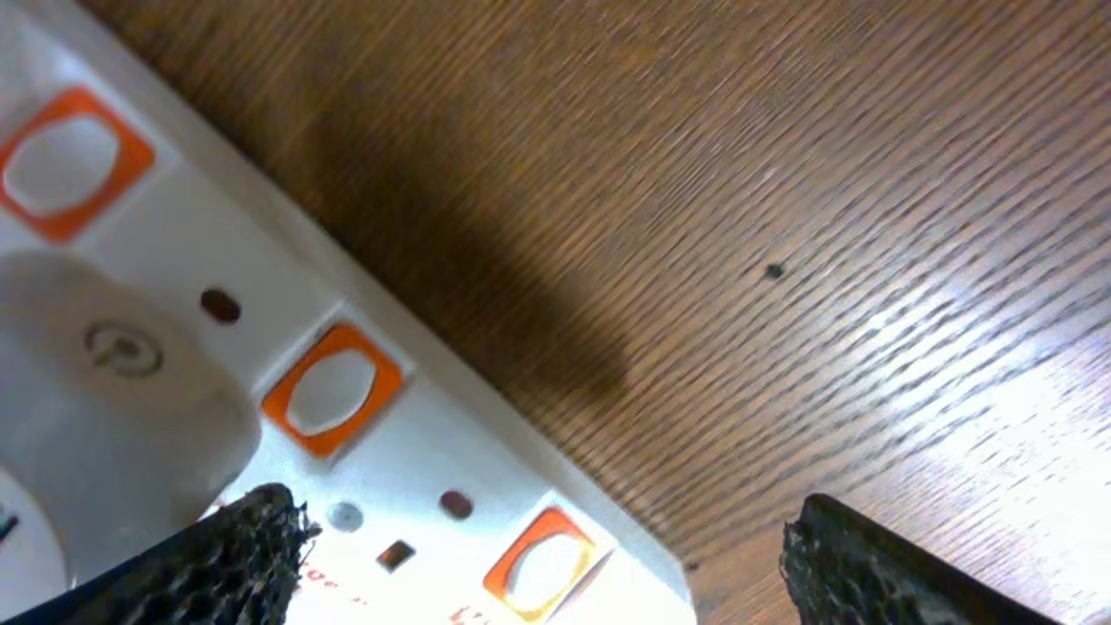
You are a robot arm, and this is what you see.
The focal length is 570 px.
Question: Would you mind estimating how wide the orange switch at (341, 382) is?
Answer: 2.2 centimeters

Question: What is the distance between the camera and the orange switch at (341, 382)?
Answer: 10.1 centimeters

